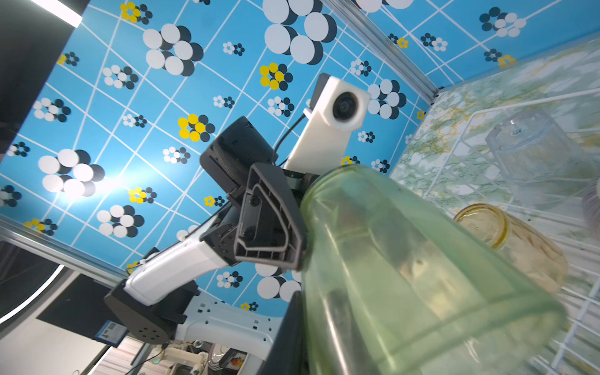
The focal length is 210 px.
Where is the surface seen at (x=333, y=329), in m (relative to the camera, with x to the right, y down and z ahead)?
(0.005, 0.043, 0.065)

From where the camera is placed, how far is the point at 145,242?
2.124ft

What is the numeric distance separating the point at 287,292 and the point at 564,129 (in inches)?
31.59

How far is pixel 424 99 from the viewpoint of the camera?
766 millimetres

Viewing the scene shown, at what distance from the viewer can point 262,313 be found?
2.475 ft

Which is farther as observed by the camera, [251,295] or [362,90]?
[251,295]

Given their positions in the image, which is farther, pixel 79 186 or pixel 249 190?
pixel 79 186

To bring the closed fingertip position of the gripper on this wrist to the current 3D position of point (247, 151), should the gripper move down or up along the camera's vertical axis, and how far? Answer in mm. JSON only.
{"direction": "up", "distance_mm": 81}

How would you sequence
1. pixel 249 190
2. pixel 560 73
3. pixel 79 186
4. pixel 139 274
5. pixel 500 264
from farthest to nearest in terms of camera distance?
pixel 79 186
pixel 560 73
pixel 139 274
pixel 249 190
pixel 500 264

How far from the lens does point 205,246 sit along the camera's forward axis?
10.72 inches

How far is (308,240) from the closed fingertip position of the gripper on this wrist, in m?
0.025

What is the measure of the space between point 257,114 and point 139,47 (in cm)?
34.5

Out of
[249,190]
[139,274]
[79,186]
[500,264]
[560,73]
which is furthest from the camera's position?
[79,186]

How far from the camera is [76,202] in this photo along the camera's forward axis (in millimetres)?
599

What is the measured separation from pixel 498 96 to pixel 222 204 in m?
0.785

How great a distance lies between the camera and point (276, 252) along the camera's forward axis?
0.118m

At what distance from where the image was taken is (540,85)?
398mm

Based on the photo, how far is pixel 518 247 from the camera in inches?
8.73

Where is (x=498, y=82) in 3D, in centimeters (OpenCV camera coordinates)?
(42.5, -21.9, 49.2)

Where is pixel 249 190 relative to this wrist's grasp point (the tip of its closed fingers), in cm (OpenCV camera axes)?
(-4.6, -4.5, 5.2)

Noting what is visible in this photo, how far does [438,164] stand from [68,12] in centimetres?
98.9

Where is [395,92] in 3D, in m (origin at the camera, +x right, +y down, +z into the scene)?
(0.276, -0.296, 0.742)

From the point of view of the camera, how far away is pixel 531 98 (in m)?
0.400

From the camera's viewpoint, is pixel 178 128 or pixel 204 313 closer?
pixel 204 313

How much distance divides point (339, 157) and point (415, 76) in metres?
0.692

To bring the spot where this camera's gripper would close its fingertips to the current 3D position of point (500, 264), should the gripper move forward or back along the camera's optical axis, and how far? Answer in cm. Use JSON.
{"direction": "back", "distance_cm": 3.0}

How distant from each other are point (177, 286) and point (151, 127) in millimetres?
496
